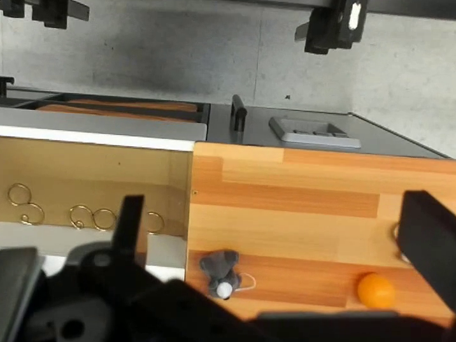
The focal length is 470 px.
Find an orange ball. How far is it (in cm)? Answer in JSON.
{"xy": [376, 290], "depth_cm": 58.6}
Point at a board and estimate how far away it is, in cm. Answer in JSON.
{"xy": [297, 207], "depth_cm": 57.5}
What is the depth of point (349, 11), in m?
0.375
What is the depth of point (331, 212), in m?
0.574
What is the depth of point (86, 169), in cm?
66.6
